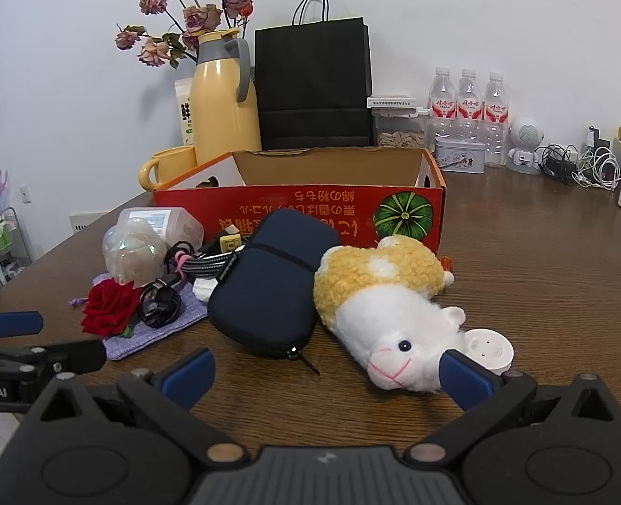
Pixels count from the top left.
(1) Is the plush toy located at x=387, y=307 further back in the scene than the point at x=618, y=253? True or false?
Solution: false
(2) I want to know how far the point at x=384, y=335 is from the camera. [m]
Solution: Looks like 0.177 m.
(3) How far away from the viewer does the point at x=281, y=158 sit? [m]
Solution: About 0.560 m.
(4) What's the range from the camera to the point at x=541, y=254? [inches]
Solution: 12.7 in from the camera.
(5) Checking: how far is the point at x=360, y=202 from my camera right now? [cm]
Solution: 33.3 cm, roughly.
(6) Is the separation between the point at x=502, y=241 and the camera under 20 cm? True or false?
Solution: false
